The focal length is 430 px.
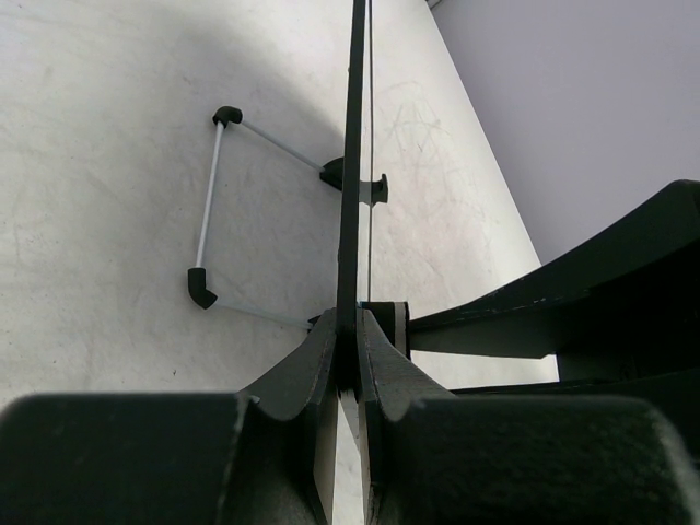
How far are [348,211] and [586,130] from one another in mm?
769

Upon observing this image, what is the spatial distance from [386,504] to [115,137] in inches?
10.61

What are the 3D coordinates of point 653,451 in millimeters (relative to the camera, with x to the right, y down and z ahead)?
(22, 13, 31)

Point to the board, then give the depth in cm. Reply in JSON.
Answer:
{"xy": [353, 164], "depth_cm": 14.8}

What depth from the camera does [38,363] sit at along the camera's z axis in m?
0.194

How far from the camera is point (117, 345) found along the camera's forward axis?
0.220 metres

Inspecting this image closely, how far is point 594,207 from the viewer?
30.36 inches

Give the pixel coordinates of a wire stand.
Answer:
(210, 197)

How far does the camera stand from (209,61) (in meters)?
0.333

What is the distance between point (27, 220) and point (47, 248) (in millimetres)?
16

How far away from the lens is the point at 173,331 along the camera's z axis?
24.4 centimetres

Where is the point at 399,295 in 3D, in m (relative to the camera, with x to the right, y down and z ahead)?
(0.046, 0.026, 0.421)

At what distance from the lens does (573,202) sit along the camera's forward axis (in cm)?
78.8

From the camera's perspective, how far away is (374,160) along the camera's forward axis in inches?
18.39

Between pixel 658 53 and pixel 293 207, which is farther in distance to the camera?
pixel 658 53

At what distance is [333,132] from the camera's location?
1.397 feet

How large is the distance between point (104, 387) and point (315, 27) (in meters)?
0.421

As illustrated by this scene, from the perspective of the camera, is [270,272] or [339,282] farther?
[270,272]

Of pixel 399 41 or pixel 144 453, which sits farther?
pixel 399 41
